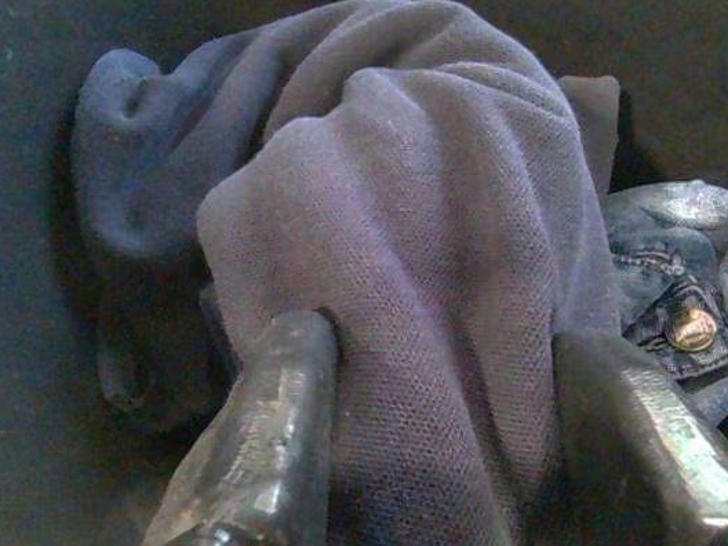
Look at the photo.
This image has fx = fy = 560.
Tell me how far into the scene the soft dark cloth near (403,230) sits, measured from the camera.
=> About 0.106 meters from the camera.
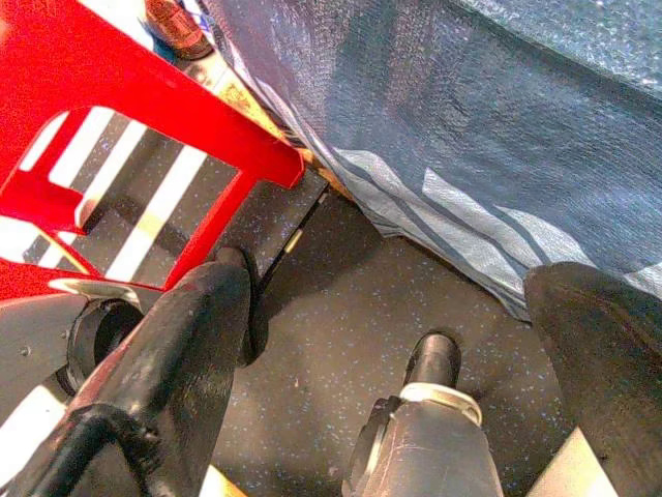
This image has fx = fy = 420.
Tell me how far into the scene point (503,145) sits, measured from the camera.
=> About 0.194 meters from the camera.
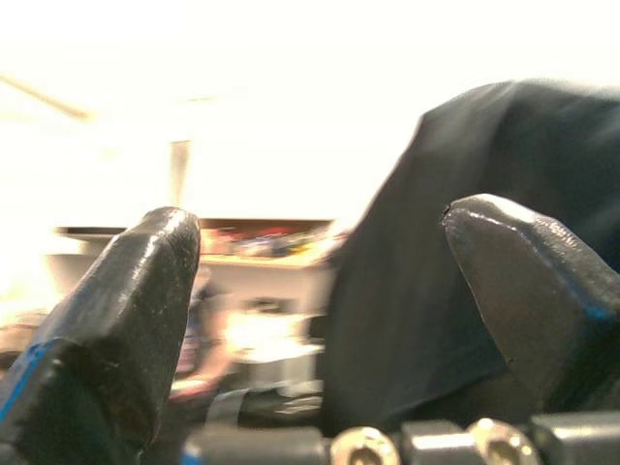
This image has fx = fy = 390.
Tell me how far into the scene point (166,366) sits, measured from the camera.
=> About 0.071 meters from the camera.
